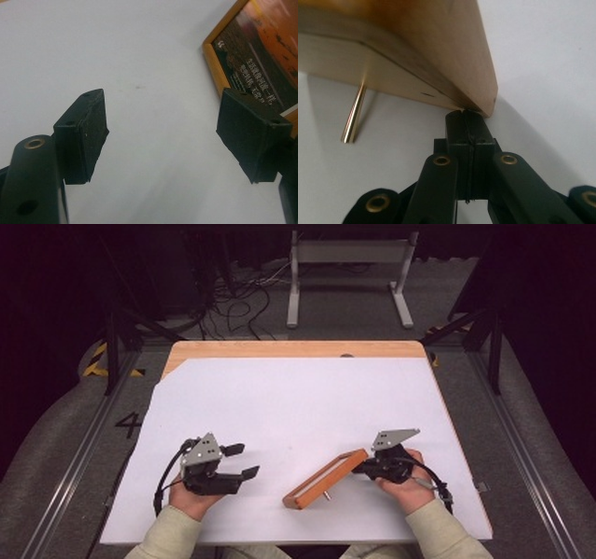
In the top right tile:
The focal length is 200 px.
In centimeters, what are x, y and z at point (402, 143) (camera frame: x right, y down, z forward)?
(-2.9, 2.1, 13.5)

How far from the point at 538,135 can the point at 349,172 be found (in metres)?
0.121

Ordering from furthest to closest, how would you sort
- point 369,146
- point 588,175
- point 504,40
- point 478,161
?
1. point 504,40
2. point 369,146
3. point 588,175
4. point 478,161

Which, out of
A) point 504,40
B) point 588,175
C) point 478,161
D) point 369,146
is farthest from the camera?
point 504,40

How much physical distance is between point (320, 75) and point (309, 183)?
3.35 inches

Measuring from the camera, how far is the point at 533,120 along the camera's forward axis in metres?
0.129

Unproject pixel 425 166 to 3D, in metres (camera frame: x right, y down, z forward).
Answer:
(-0.007, 0.018, 0.067)

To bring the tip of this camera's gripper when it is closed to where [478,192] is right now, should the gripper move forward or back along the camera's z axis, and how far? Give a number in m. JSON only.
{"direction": "back", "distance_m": 0.034}

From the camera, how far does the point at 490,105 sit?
12.0 centimetres

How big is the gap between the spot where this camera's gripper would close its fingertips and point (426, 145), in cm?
3.2

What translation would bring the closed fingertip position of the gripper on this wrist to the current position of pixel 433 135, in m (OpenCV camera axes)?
(-0.017, 0.009, 0.021)

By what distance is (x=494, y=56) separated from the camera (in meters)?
0.160

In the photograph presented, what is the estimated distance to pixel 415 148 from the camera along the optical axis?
13.2 centimetres

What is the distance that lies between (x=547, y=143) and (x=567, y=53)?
7.5cm

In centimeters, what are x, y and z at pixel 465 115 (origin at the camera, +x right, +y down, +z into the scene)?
(0.9, 0.2, 10.0)

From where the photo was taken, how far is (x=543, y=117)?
0.423 ft

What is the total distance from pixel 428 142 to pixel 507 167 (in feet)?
0.239

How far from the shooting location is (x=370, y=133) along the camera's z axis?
14.2 cm

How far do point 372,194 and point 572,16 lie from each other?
0.646ft

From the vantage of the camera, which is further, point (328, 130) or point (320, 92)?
point (320, 92)

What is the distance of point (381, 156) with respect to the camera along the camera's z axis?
0.434 feet

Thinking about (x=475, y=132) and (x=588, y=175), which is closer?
(x=475, y=132)

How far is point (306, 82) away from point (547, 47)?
0.206 metres

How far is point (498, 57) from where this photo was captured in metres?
0.159

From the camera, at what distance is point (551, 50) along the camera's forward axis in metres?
0.154

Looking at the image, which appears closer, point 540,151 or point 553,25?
point 540,151

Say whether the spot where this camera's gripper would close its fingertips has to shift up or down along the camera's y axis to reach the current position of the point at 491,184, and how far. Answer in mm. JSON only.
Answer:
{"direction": "down", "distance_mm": 20}
